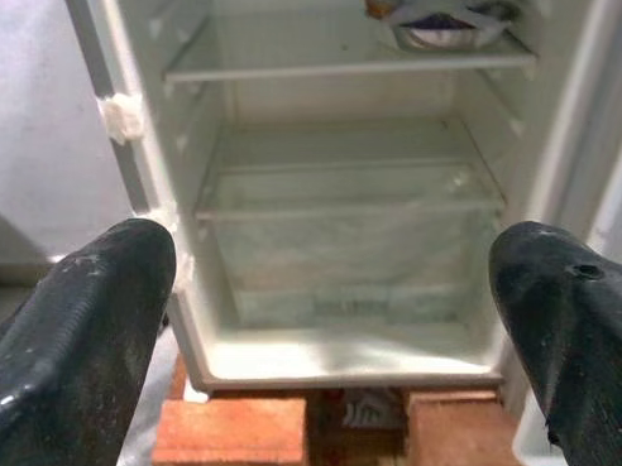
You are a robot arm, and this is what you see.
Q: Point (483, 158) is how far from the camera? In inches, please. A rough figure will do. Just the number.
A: 27
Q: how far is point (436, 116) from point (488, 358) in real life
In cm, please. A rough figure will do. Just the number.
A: 38
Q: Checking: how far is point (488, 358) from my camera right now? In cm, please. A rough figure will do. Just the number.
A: 69
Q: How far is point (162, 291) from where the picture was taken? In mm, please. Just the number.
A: 95
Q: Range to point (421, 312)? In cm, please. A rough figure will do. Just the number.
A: 75
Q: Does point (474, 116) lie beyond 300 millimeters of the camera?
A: yep
